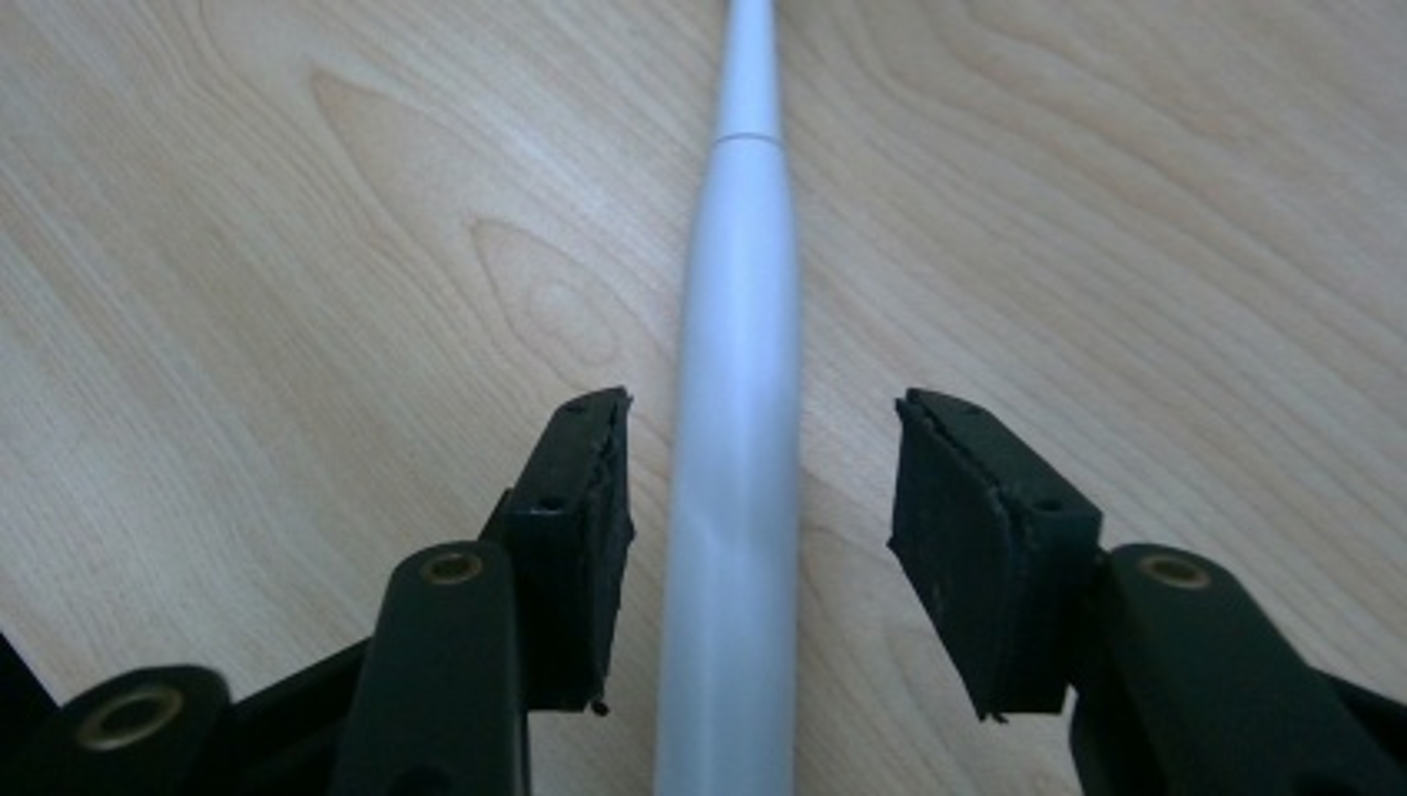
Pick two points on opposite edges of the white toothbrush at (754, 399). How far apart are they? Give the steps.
True span: about 2.3 cm
Edge pixels: (682, 396), (798, 401)
Span in the image = sqrt((798 - 682)^2 + (401 - 396)^2) = 116 px
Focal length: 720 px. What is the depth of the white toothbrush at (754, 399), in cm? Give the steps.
Distance = focal length * true span / span in the image = 720 * 2.3 / 116 = 14.3 cm
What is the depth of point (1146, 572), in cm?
6.6
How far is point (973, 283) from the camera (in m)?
0.16
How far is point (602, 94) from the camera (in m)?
0.17
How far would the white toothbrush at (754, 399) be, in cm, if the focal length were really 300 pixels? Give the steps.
Distance = focal length * true span / span in the image = 300 * 2.3 / 116 = 5.9 cm
